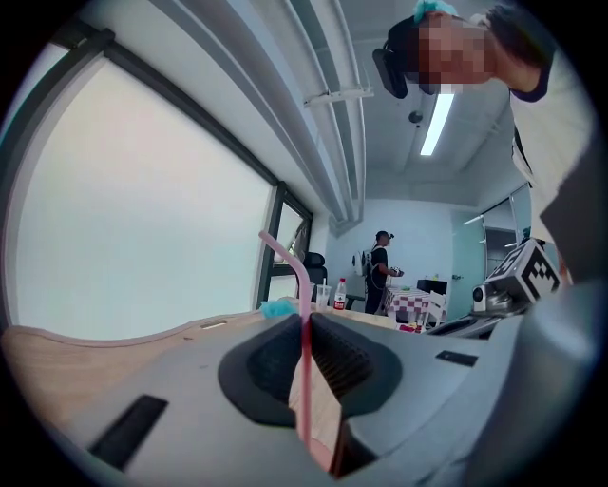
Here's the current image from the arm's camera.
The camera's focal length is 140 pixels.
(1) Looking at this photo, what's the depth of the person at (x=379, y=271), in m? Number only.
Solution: 2.04
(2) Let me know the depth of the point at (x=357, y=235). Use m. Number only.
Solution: 2.81
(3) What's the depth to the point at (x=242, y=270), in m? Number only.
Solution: 1.06
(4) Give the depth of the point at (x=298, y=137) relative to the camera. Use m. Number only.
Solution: 1.01
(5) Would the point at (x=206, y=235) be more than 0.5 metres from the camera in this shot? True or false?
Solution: True.
